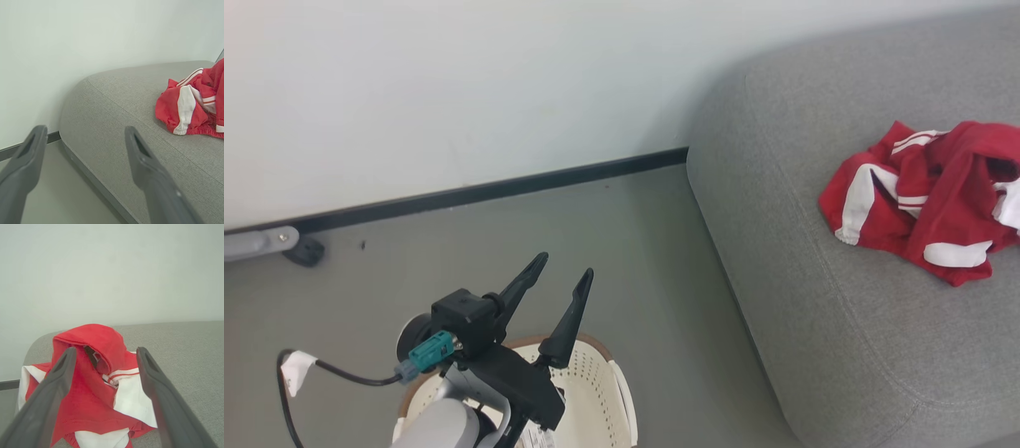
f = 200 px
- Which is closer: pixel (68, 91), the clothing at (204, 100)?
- The clothing at (204, 100) is the nearer one.
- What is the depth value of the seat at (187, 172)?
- About 407 mm.
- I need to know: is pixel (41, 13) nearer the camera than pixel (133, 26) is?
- yep
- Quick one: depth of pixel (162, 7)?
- Estimated at 749 mm.
